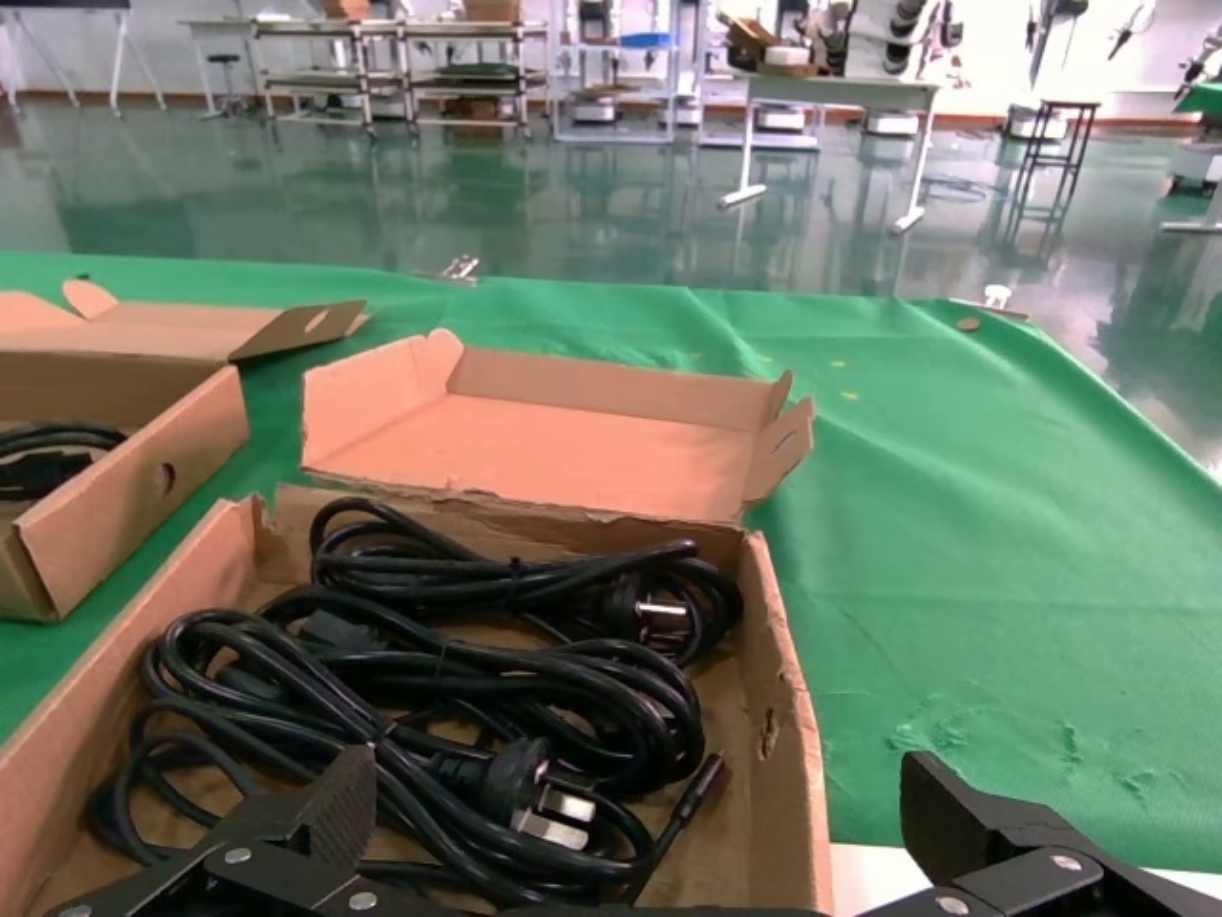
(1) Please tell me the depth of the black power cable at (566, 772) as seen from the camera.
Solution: It's 26.8 cm away.
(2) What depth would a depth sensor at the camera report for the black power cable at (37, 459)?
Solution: 41.2 cm from the camera.
